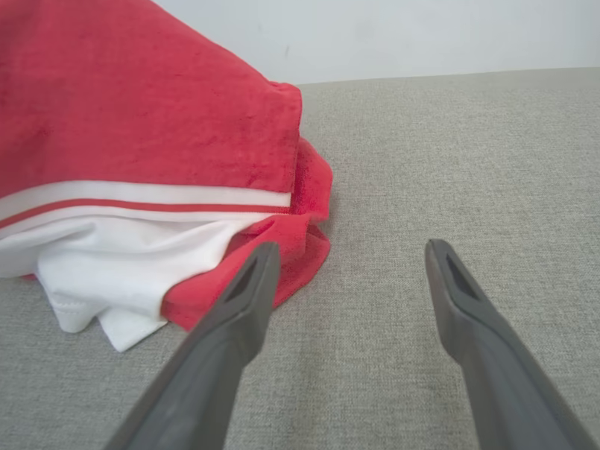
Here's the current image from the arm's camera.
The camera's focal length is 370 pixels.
Question: What is the depth value of point (440, 85) (cm)? Round it. Format: JSON
Answer: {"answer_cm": 35}

Question: What is the distance between the camera and point (123, 273) (cm)? Round it. Format: JSON
Answer: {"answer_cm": 17}

Question: Which one is more in the foreground, point (45, 243) or point (274, 4)? Format: JSON
Answer: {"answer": "point (45, 243)"}

Question: Who's farther from the camera here, point (208, 21) or point (143, 9)? Format: JSON
Answer: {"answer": "point (208, 21)"}

